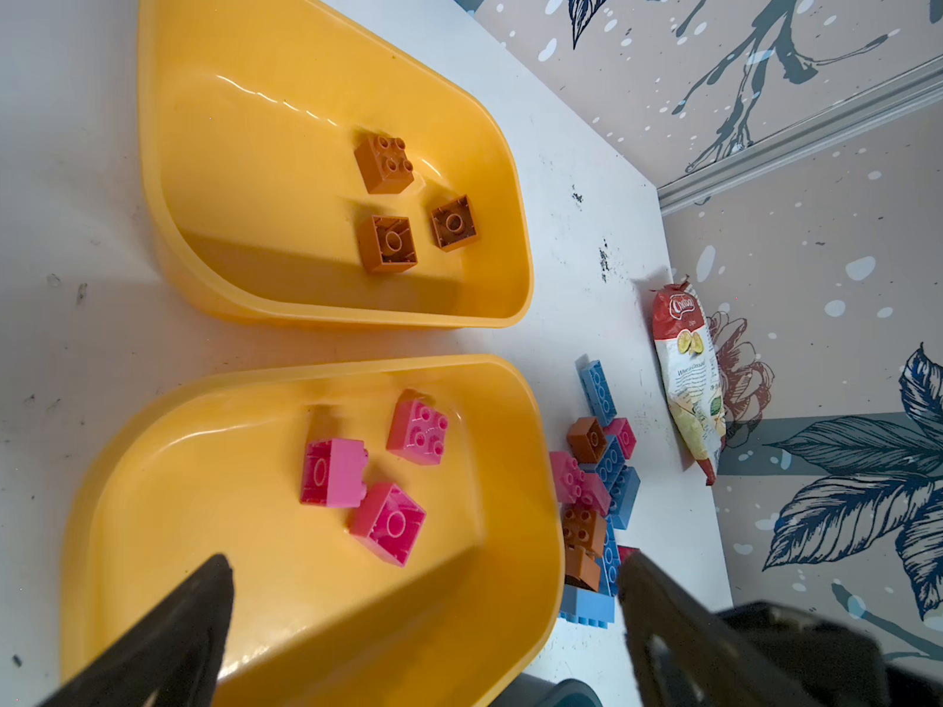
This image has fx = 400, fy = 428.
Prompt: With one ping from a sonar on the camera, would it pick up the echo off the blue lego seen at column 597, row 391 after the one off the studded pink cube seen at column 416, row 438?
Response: yes

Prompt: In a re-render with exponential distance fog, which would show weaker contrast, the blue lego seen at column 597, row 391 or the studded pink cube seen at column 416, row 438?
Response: the blue lego

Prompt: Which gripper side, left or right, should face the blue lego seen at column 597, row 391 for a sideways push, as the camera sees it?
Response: right

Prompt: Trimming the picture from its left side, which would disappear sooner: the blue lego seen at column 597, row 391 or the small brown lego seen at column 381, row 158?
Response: the small brown lego

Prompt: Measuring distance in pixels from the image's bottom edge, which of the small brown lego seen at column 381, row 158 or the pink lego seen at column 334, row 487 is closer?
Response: the pink lego

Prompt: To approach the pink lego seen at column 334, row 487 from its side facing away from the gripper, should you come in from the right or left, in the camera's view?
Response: left

